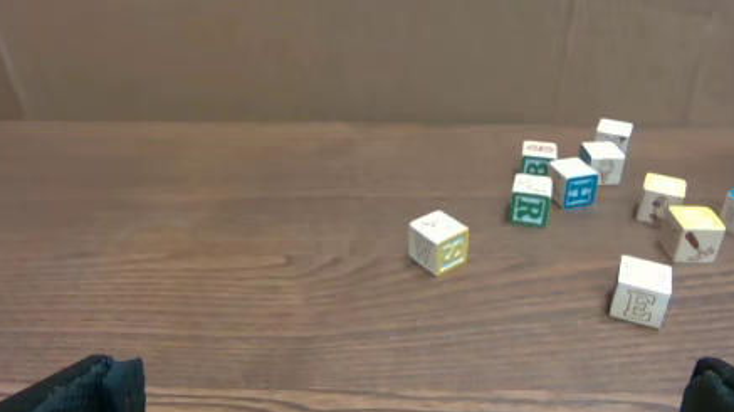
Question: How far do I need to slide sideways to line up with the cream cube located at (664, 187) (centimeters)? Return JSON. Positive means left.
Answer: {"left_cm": -21.7}

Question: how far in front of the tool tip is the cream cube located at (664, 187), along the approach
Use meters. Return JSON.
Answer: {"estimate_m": 0.320}

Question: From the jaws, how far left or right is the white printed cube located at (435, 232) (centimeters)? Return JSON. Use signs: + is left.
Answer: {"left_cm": -3.1}

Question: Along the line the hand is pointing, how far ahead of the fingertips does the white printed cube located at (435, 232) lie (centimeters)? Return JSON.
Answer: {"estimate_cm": 25.9}

